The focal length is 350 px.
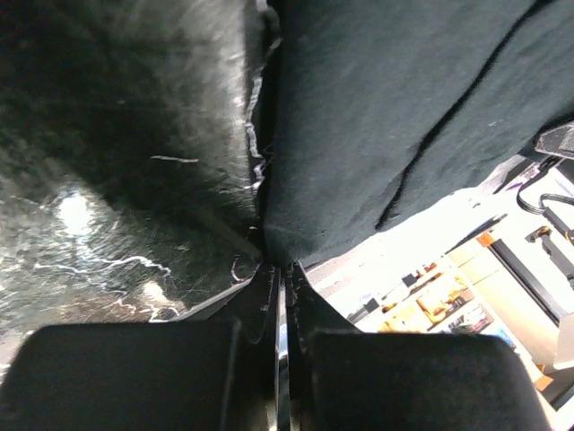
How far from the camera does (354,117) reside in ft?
0.27

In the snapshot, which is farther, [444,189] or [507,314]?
[507,314]

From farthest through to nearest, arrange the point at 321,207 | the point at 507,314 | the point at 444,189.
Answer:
the point at 507,314
the point at 444,189
the point at 321,207

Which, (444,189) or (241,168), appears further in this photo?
(444,189)

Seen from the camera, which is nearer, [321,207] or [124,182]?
[124,182]

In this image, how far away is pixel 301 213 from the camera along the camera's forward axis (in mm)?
111

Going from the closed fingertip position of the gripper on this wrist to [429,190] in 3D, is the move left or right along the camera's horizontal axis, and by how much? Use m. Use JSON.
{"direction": "right", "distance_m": 0.072}

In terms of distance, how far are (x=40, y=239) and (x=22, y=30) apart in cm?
4.2

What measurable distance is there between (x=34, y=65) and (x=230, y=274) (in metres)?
0.11

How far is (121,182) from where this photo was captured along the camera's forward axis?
2.66 inches

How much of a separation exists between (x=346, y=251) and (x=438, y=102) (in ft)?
0.35

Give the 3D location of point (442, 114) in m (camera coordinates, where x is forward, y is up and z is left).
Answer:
(0.113, 0.034, -0.050)

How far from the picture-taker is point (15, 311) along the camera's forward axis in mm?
82

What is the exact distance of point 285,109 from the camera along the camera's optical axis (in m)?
0.07

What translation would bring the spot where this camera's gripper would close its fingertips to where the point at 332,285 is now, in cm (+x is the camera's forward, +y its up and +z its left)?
(13.7, -3.6, -3.8)

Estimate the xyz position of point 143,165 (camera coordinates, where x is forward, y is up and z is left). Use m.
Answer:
(0.067, 0.010, 0.028)

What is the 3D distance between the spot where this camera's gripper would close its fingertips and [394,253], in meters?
0.21

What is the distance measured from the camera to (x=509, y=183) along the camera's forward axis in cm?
36.7

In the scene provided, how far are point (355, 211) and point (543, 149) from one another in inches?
6.16

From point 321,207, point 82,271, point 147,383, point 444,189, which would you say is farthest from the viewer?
point 444,189

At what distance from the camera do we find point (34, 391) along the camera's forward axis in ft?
0.10

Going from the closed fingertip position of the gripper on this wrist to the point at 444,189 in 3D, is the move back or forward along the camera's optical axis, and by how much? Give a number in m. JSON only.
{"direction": "forward", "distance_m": 0.040}

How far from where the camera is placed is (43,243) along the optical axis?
0.228 feet

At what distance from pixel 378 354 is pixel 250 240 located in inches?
3.80

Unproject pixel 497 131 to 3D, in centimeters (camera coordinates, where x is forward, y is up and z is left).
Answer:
(16.0, 4.0, -9.7)

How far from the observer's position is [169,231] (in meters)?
0.09

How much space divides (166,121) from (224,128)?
0.01 metres
